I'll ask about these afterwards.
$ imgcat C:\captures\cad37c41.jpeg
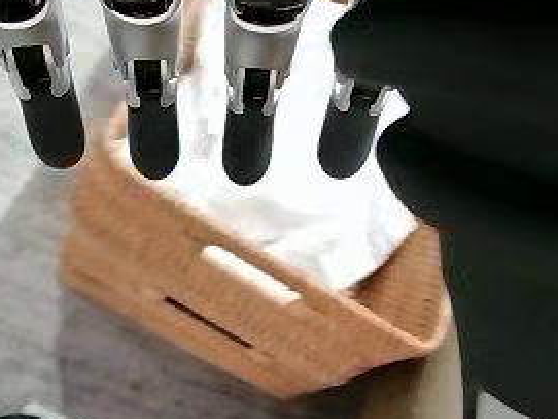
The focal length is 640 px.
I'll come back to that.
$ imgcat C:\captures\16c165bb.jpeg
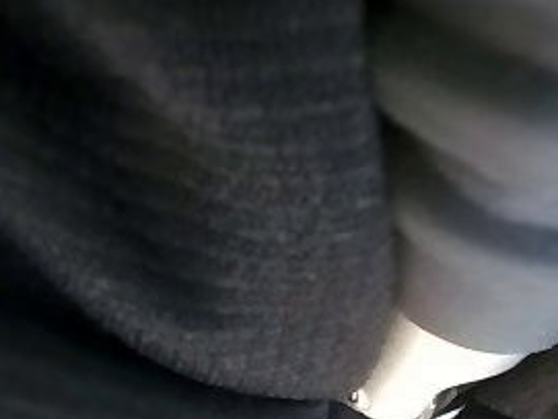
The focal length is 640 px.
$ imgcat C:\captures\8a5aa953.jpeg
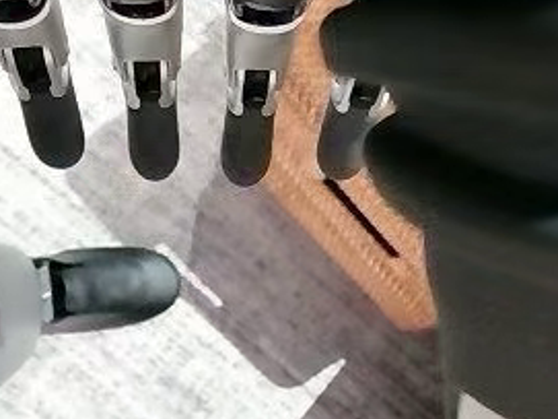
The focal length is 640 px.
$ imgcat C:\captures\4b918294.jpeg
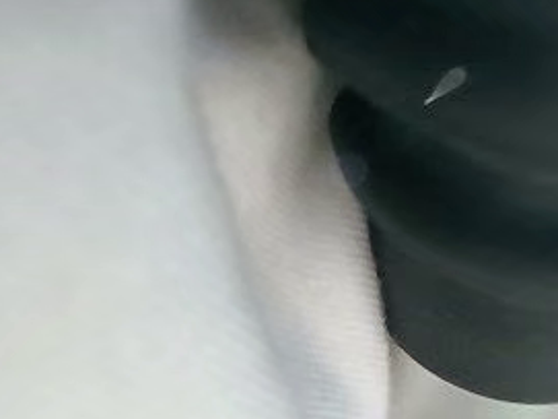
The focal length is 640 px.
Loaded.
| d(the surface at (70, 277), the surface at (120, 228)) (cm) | 1.0 |
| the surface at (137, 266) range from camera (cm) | 8.7 |
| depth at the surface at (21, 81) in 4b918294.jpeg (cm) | 8.5 |
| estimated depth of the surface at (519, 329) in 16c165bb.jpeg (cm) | 8.3 |
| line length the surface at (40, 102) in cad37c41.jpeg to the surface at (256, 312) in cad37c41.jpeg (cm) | 32.7 |
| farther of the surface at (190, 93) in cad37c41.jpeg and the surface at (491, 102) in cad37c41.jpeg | surface at (190, 93) in cad37c41.jpeg |
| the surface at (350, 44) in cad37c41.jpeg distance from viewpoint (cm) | 6.9 |
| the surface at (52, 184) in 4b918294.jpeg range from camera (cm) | 8.2 |
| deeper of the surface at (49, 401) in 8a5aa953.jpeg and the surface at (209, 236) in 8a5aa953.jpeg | surface at (209, 236) in 8a5aa953.jpeg |
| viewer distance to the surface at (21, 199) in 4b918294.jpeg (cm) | 8.0 |
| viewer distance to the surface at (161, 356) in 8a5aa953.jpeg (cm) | 53.3 |
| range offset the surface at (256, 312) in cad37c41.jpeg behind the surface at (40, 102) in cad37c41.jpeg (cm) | 30.8 |
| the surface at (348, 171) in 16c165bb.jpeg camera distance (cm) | 6.8 |
